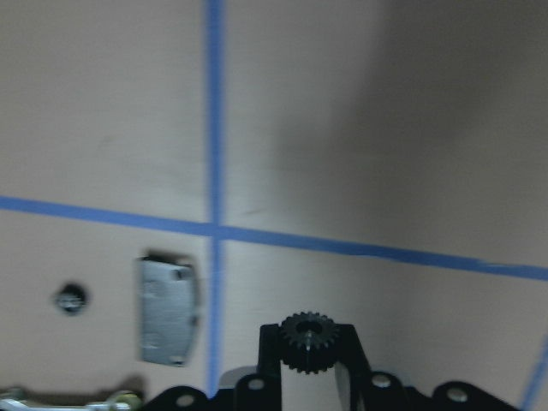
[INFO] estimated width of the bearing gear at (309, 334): 19 mm
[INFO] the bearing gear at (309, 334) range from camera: 145 mm
